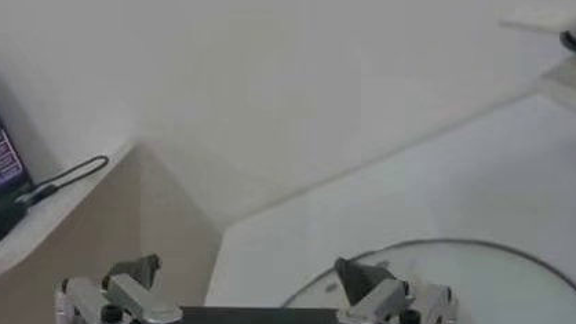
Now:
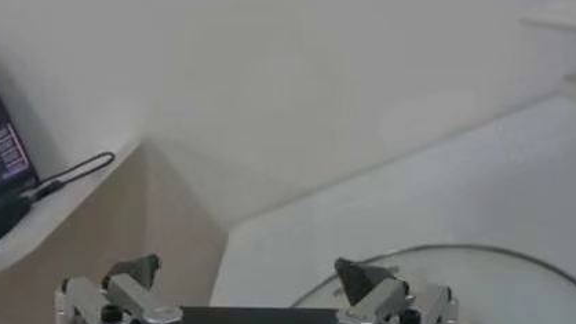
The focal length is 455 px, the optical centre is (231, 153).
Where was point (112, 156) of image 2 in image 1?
[106, 159]
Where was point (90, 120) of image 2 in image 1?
[83, 124]
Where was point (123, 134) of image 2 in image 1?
[116, 137]
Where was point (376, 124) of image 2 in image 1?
[366, 123]
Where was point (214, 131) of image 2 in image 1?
[206, 133]
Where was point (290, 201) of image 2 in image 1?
[282, 200]
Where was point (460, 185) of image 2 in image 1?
[448, 181]
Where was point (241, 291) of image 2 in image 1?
[236, 290]
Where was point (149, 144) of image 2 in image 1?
[142, 146]
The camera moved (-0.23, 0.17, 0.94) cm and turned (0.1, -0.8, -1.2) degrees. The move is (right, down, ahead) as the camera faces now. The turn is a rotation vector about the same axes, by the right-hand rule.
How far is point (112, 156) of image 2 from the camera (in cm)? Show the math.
Match in image 1: (106, 159)
Lens distortion: small
Without the rotation = (106, 159) rotated by (-0.1, 0.8, 1.2) degrees = (113, 157)
Shift in x = 113 - 112 = 1 px, too small to triangulate
Depth by eye ≈ 57.3 cm
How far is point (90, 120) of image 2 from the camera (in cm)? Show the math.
Match in image 1: (83, 124)
Lens distortion: small
Without the rotation = (83, 124) rotated by (-0.1, 0.8, 1.2) degrees = (91, 122)
Shift in y = 122 - 120 = 2 px, too small to triangulate
Depth by eye ≈ 72.8 cm
